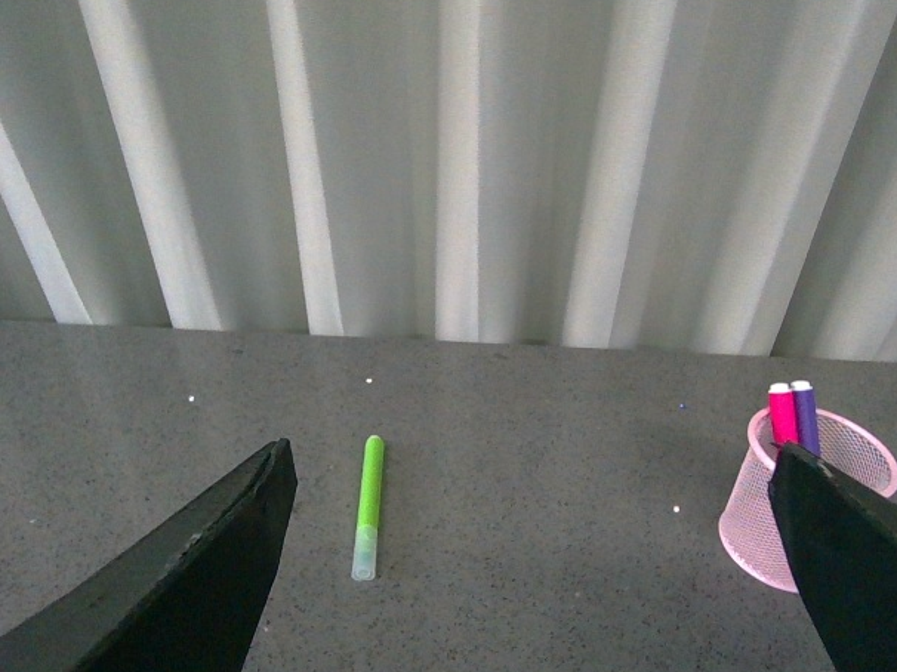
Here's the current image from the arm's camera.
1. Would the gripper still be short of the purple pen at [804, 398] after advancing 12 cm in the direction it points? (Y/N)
Y
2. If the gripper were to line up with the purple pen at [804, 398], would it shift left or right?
I'd say right.
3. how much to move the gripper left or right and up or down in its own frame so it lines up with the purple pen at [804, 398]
It's 20.1 cm right and 14.8 cm down.
